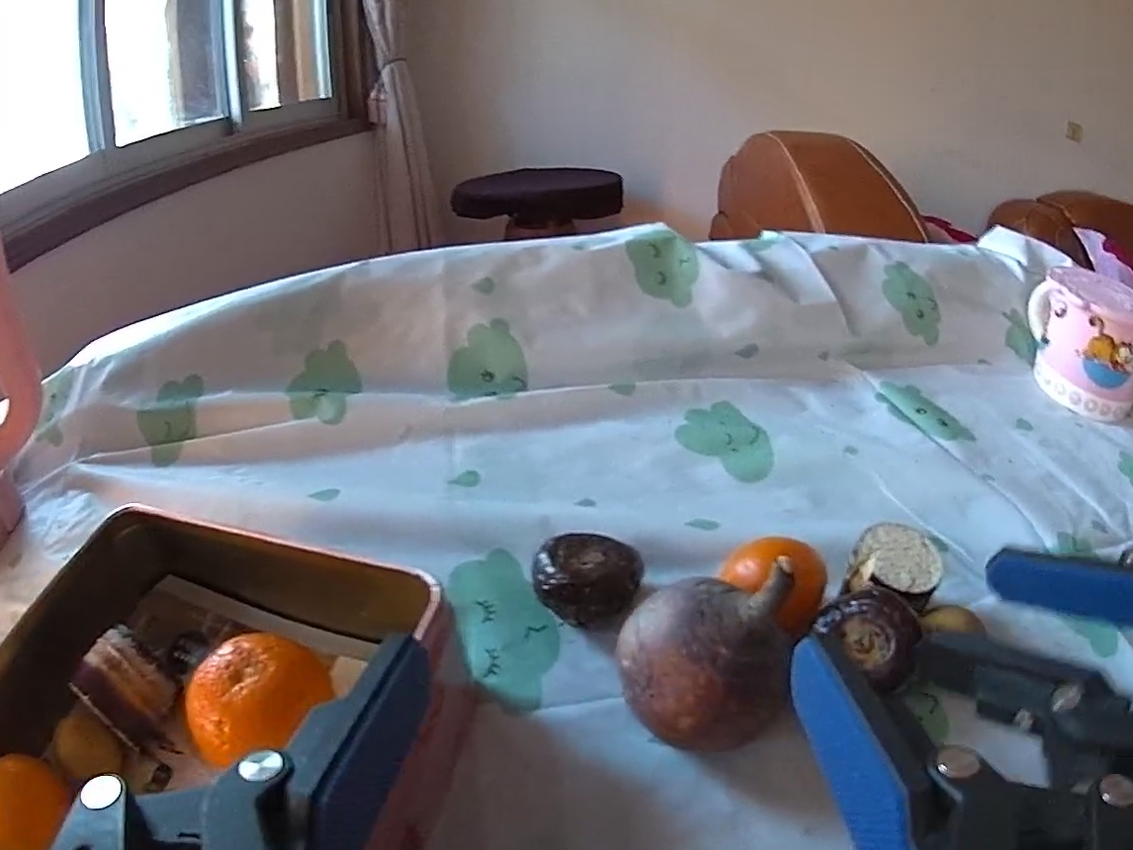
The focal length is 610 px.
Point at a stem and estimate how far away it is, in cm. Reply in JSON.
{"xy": [776, 590], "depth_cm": 14.6}
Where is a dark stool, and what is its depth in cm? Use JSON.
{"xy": [537, 191], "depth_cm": 178.3}
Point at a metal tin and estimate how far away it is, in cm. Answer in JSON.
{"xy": [161, 536], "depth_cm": 17.9}
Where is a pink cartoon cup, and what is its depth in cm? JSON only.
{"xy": [1093, 358], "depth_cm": 29.7}
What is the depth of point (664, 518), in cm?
24.0
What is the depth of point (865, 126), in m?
1.92
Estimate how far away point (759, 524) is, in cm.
23.7
